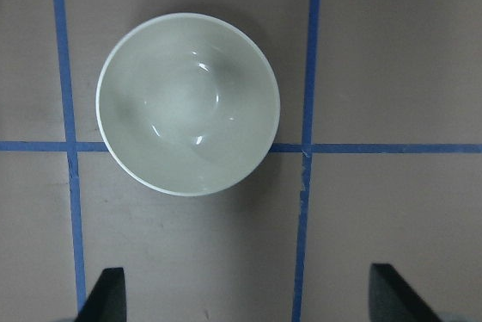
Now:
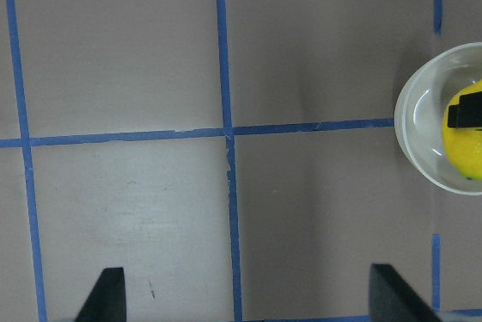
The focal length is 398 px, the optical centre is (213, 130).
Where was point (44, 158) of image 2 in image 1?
[92, 166]
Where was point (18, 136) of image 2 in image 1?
[63, 139]
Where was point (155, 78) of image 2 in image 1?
[229, 83]
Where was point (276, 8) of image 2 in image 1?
[381, 9]
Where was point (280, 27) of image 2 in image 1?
[383, 32]
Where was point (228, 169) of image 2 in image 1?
[302, 188]
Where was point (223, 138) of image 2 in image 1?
[300, 155]
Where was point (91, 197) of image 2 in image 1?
[145, 211]
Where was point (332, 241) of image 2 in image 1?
[403, 268]
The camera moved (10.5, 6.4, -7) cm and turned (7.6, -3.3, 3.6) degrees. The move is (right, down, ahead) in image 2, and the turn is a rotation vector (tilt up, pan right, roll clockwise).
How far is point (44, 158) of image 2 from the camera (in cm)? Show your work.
Match in image 1: (92, 166)
Lens distortion: small
With the camera's turn undone = (92, 166) rotated by (-7.6, 3.3, -3.6) degrees = (118, 226)
Disparity in x = 118 − 44 = 74 px
Pixels from centre = 118 − 213 = -95 px
Depth = (focal length × move right − pixels from centre × move ahead) ÷ disparity = (398 × 10.5 − (-95) × (-7)) ÷ 74 = (4179 − 665) ÷ 74 = 3514 ÷ 74 = 47.5 cm
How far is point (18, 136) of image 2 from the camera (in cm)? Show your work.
Match in image 1: (63, 139)
Lens distortion: small
With the camera's turn undone = (63, 139) rotated by (-7.6, 3.3, -3.6) degrees = (89, 200)
Disparity in x = 89 − 18 = 71 px
Pixels from centre = 89 − 213 = -124 px
Depth = (focal length × move right − pixels from centre × move ahead) ÷ disparity = (398 × 10.5 − (-124) × (-7)) ÷ 71 = (4179 − 868) ÷ 71 = 3311 ÷ 71 = 46.6 cm
